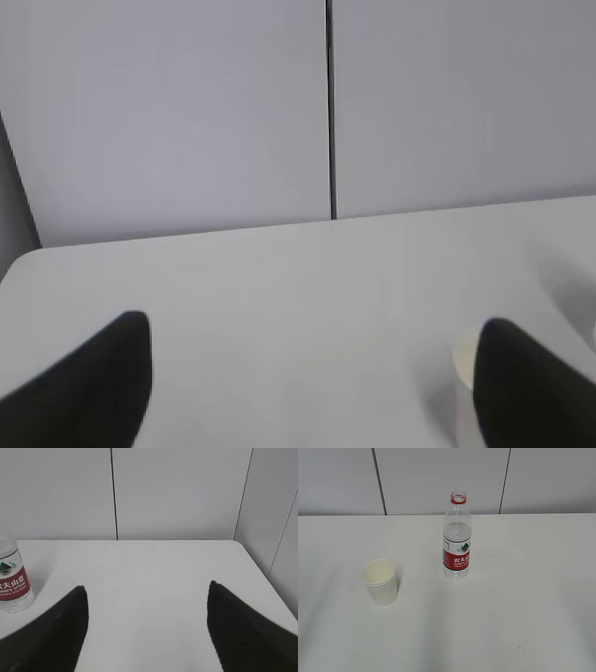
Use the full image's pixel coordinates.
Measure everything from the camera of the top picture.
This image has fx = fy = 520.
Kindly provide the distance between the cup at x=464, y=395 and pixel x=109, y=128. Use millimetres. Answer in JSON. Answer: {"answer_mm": 495}
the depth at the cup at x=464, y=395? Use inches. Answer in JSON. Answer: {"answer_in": 14.6}
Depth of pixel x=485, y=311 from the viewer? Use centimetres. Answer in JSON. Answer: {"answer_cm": 54.0}
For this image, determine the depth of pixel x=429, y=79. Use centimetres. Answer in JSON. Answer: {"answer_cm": 64.4}
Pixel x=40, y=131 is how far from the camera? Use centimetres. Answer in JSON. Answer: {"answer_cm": 63.4}
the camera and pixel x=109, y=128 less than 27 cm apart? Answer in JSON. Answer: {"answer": false}
